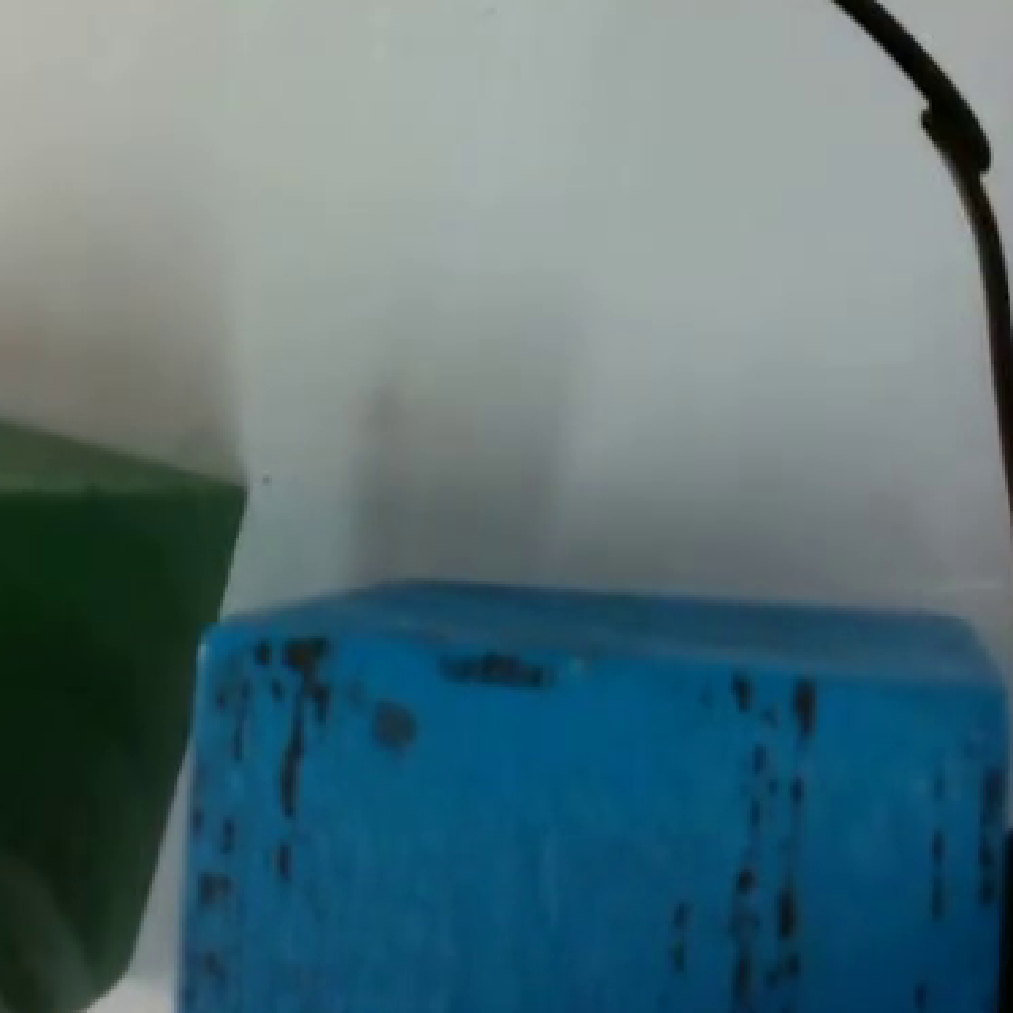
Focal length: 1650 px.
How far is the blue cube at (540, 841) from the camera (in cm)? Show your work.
True span: about 4.8 cm
Opposite edges: (188, 841), (1006, 841)
Span in the image = 1006 - 188 = 818 px
Distance = focal length * true span / span in the image = 1650 * 4.8 / 818 = 9.7 cm
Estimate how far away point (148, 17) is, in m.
0.161
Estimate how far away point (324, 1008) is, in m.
0.100
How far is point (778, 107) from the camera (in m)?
0.147
